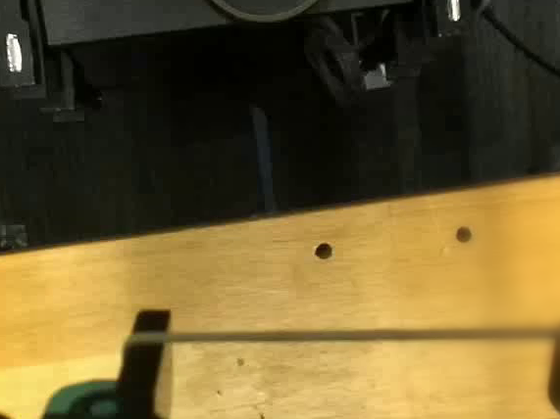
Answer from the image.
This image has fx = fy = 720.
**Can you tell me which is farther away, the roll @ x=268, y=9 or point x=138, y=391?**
roll @ x=268, y=9

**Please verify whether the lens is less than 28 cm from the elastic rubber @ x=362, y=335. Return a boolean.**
False

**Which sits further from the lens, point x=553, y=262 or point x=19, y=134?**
point x=19, y=134

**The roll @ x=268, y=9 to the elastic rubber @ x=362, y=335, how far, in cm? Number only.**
19.4

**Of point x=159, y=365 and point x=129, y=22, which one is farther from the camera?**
point x=129, y=22

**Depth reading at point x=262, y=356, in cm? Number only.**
42.1

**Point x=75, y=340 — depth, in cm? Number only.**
41.3

